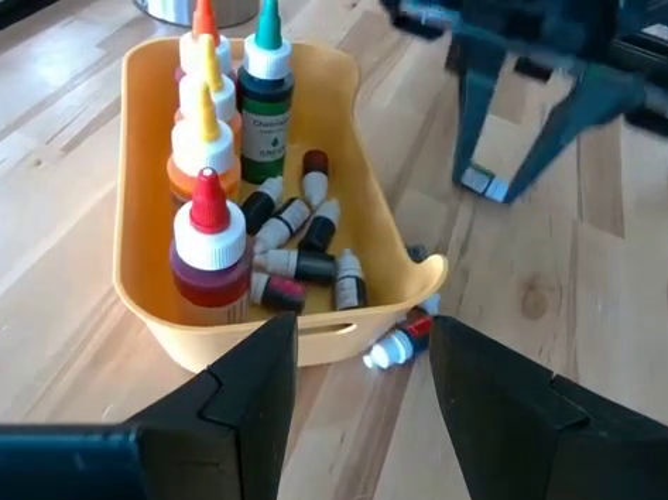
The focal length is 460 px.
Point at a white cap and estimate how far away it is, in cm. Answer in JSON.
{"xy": [266, 62], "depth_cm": 24.9}
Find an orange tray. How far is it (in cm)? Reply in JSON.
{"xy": [338, 332], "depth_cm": 19.8}
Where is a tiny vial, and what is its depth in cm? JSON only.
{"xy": [325, 219], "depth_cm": 29.4}
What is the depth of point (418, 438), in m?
0.240
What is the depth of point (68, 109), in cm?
34.4
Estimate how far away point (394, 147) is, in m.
0.384
